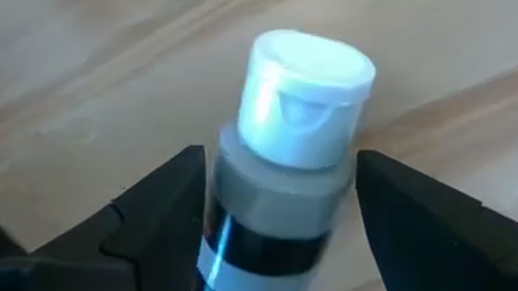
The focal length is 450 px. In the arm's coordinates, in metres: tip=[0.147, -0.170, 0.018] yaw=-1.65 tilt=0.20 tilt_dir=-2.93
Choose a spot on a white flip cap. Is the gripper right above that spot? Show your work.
White flip cap: at (297, 82)
Where the gripper would land: (282, 166)
Gap right in the picture ≈ 0.000 m
Gap up in the picture ≈ 0.031 m
Picture right, in the arm's axes = (cos(yaw), sin(yaw)) = (cos(-1.65), sin(-1.65)) = (-0.079, -0.997)
Picture up, in the arm's axes = (-sin(yaw), cos(yaw)) = (0.997, -0.079)
Move = gap right × picture right + gap up × picture up = 0.000 × (-0.079, -0.997) + 0.031 × (0.997, -0.079) = (0.031, -0.002) m
New position = tip + move = (0.147, -0.170) + (0.031, -0.002) = (0.178, -0.172) m
Distance to move = √(0.031² + (-0.002)²) = 0.031 m
Lined up (within 0.02 m)? 0.031 ≥ 0.02, so no
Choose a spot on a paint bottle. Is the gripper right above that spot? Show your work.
Paint bottle: at (241, 252)
Where the gripper would land: (282, 166)
Gap right in the picture ≈ -0.011 m
Gap up in the picture ≈ -0.007 m
Picture right, in the arm's axes = (cos(yaw), sin(yaw)) = (cos(-1.65), sin(-1.65)) = (-0.079, -0.997)
Picture up, in the arm's axes = (-sin(yaw), cos(yaw)) = (0.997, -0.079)
Move = gap right × picture right + gap up × picture up = -0.011 × (-0.079, -0.997) + (-0.007) × (0.997, -0.079) = (-0.006, 0.012) m
New position = tip + move = (0.147, -0.170) + (-0.006, 0.012) = (0.141, -0.158) m
Distance to move = √((-0.006)² + 0.012²) = 0.013 m
Lined up (within 0.02 m)? 0.013 < 0.02, so yes
